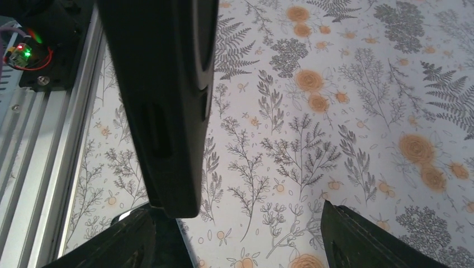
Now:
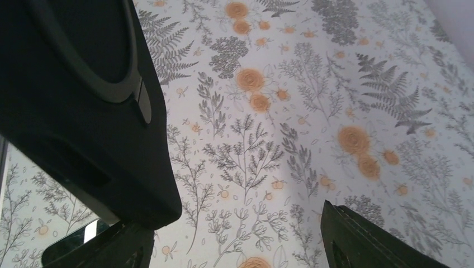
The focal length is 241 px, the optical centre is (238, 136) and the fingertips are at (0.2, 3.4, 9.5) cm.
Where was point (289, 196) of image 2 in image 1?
[346, 198]
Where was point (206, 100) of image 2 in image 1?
[265, 97]
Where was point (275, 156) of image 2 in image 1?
[332, 156]
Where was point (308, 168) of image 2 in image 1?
[366, 172]
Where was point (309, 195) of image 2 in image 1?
[367, 199]
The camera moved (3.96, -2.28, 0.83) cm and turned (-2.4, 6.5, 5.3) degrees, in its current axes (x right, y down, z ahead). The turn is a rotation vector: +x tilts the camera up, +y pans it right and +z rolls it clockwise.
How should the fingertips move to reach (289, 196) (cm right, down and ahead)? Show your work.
Same point in image 1: (346, 198)
Lens distortion: small
Corrected for the turn = (346, 198) rotated by (2.4, -6.5, -5.3) degrees = (318, 176)
Parallax in x = 318 - 289 = 29 px
Pixels from centre = 318 - 238 = 80 px
Depth = (focal length × move right - pixels from centre × move ahead) / parallax = (241 × 3.96 - 80 × 0.83) / 29 = (954.36 - 66.4) / 29 = 887.96 / 29 = 30.6 cm
Right of the camera = (x - centre x) × depth / focal length = (289 - 238) × 30.6 / 241 = 6.5 cm
Down from the camera = (y - centre y) × depth / focal length = (196 - 136) × 30.6 / 241 = 7.6 cm
Offset = (right, down, depth) - fingertips = (6.5, 7.6, 30.6) - (0.2, 3.4, 9.5) = (6.3, 4.2, 21.1) cm
Between the fingers? no
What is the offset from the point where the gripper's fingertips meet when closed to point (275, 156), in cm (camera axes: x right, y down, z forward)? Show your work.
Same point in image 1: (332, 156)
Lens distortion: small
Corrected for the turn = (332, 156) rotated by (2.4, -6.5, -5.3) degrees = (303, 138)
Parallax in x = 303 - 275 = 28 px
Pixels from centre = 303 - 238 = 65 px
Depth = (focal length × move right - pixels from centre × move ahead) / parallax = (241 × 3.96 - 65 × 0.83) / 28 = (954.36 - 53.95) / 28 = 900.41 / 28 = 32.2 cm
Right of the camera = (x - centre x) × depth / focal length = (275 - 238) × 32.2 / 241 = 4.9 cm
Down from the camera = (y - centre y) × depth / focal length = (156 - 136) × 32.2 / 241 = 2.7 cm
Offset = (right, down, depth) - fingertips = (4.9, 2.7, 32.2) - (0.2, 3.4, 9.5) = (4.7, -0.7, 22.7) cm
Between the fingers? no
